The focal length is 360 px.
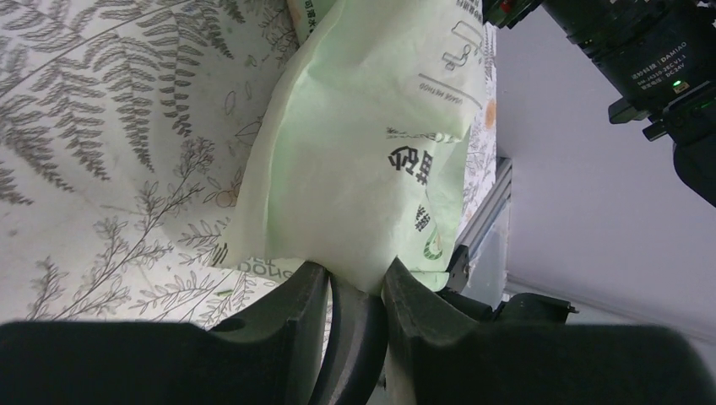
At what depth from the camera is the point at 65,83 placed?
129 mm

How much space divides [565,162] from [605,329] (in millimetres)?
625

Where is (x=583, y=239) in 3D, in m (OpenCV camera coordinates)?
(0.388, 0.056, 0.623)

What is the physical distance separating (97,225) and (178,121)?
0.182ft

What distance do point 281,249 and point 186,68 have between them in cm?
9.4

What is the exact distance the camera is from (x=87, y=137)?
137 mm

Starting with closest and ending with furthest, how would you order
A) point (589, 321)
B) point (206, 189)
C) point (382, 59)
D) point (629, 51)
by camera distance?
point (382, 59) < point (206, 189) < point (629, 51) < point (589, 321)

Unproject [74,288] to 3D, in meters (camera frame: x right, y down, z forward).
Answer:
(-0.115, 0.033, 0.144)

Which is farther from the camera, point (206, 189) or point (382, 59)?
point (206, 189)

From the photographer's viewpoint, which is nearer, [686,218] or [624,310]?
[686,218]

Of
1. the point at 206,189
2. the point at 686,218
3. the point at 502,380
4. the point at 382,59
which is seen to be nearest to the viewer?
the point at 502,380

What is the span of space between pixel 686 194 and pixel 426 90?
56.7cm

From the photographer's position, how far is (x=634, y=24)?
0.22 m

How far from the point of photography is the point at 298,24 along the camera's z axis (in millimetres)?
195

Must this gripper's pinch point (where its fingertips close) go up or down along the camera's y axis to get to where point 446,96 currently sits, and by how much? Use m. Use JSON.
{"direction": "up", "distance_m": 0.063}

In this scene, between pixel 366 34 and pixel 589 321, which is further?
pixel 589 321

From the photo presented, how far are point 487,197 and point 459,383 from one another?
559mm

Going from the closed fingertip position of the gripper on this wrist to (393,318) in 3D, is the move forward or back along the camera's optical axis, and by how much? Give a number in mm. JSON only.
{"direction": "back", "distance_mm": 64}

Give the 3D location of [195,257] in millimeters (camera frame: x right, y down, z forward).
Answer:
(-84, 26, 184)

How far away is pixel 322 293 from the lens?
0.12 meters

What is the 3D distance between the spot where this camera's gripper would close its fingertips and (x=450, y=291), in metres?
0.35

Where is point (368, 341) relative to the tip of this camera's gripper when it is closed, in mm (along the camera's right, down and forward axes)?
(5, 19, -47)

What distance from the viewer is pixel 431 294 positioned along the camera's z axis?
0.09 m

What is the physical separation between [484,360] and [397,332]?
0.151 ft

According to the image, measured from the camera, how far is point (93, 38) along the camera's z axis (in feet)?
0.43

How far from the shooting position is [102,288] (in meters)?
0.15

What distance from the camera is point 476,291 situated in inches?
23.91
